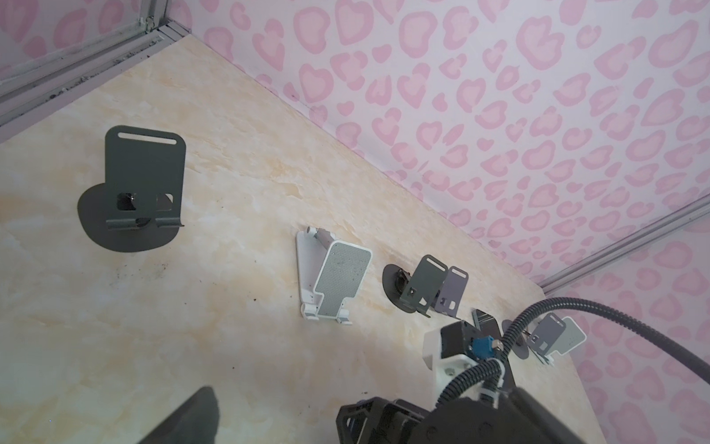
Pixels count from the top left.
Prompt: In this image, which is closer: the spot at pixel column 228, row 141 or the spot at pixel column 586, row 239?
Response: the spot at pixel column 228, row 141

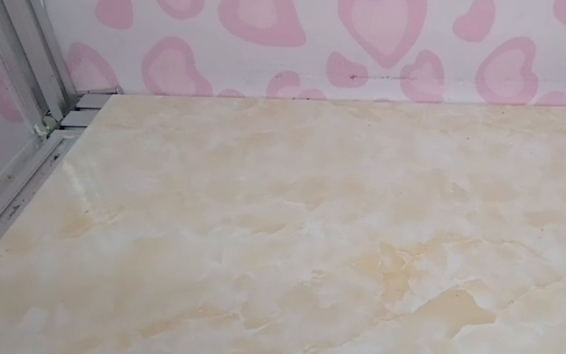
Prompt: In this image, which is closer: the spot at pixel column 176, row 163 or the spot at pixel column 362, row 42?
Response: the spot at pixel column 176, row 163

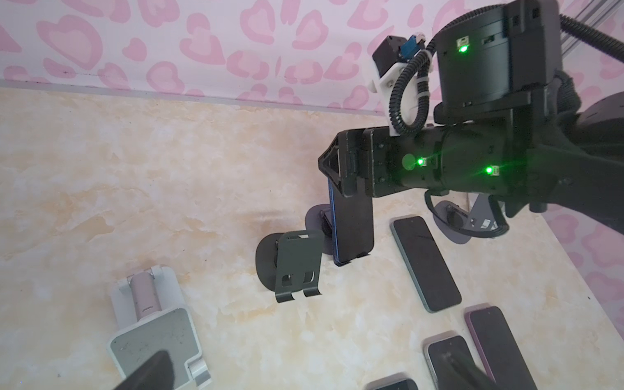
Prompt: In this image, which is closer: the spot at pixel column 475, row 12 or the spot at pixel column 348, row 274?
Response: the spot at pixel column 475, row 12

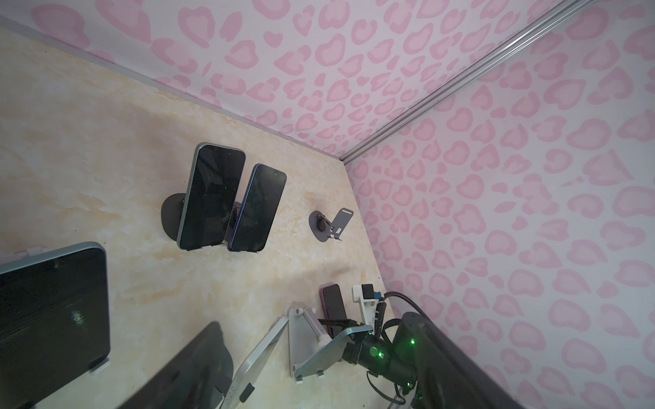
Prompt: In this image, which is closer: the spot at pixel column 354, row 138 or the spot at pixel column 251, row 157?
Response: the spot at pixel column 251, row 157

